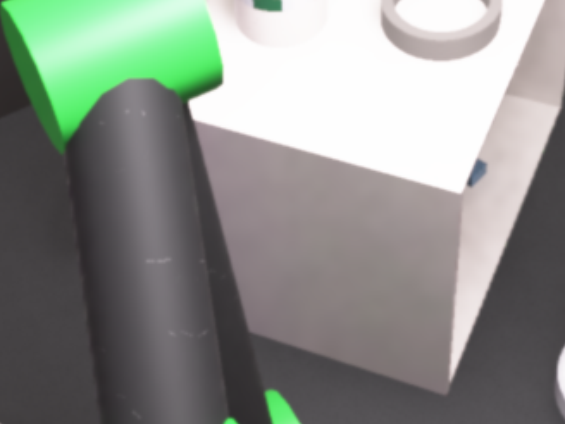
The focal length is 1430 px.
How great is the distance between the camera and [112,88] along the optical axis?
0.80 metres

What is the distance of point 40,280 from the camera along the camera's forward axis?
1374 mm

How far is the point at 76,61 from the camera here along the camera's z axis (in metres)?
0.79

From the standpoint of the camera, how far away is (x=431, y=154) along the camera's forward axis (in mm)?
1073

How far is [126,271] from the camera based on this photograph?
78.5cm

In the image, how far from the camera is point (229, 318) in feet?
3.12

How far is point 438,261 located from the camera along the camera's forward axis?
3.686 ft

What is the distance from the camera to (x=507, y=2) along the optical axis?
1.17 m
